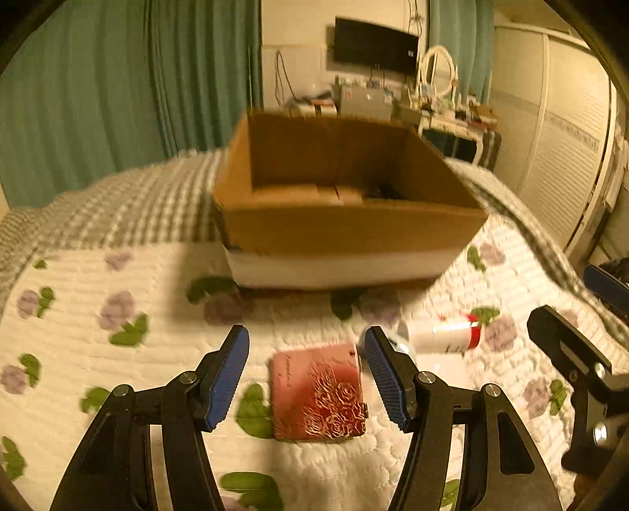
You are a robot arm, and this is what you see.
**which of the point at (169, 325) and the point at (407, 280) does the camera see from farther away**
The point at (407, 280).

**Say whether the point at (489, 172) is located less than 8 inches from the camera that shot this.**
No.

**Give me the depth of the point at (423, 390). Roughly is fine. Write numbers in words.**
Three inches.

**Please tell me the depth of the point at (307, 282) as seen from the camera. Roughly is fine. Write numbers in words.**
Eight inches.

